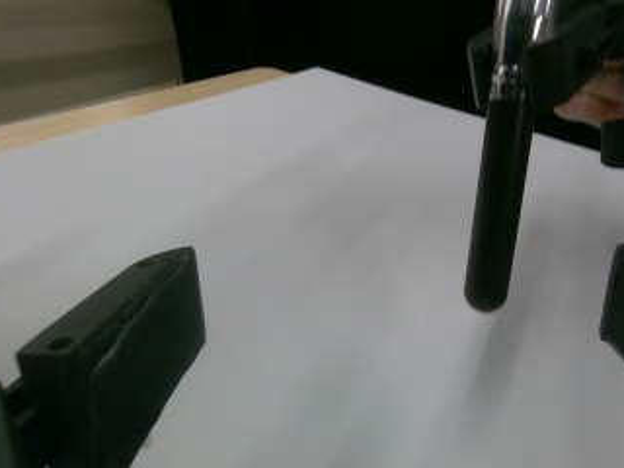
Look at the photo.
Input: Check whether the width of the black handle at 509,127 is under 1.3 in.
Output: Yes
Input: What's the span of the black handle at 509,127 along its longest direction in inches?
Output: Around 3 in, longest side.
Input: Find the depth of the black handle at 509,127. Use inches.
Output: It's 6 in away.
